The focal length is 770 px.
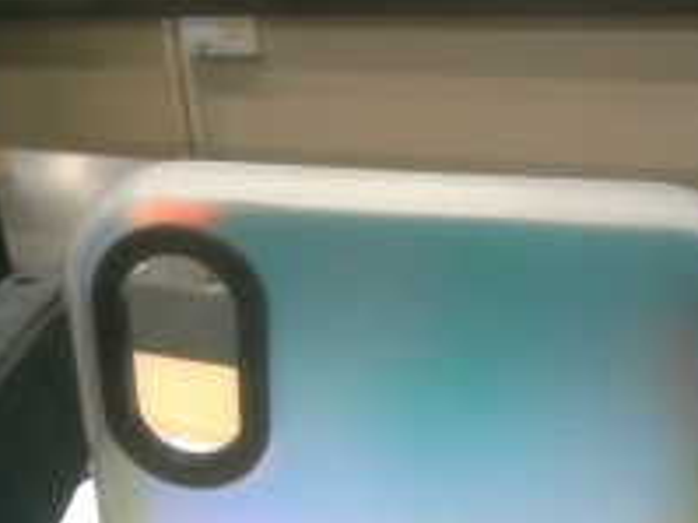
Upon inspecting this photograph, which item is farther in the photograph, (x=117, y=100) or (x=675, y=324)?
(x=117, y=100)

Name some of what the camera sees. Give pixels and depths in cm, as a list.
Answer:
- translucent phone case [415, 422]: 7.8 cm

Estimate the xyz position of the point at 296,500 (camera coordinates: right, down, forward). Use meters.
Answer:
(-0.006, 0.026, 0.083)

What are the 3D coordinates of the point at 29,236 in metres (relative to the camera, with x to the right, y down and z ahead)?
(-0.962, -0.074, 2.251)

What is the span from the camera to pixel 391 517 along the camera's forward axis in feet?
0.272

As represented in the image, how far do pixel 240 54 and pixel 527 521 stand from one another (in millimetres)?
1624

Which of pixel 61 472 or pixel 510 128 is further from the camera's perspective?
pixel 510 128

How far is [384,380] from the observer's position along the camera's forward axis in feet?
0.251

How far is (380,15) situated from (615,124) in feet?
1.639

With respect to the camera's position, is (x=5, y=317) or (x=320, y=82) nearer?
(x=5, y=317)

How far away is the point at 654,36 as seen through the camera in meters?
1.376

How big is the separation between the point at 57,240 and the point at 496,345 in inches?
91.23

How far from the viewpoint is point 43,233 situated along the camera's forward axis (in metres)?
2.259

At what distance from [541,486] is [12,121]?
202.0 cm

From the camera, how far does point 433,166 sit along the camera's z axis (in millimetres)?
1624

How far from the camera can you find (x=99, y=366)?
0.078 m

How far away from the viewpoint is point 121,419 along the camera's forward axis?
0.080 m

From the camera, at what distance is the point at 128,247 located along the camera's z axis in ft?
0.237
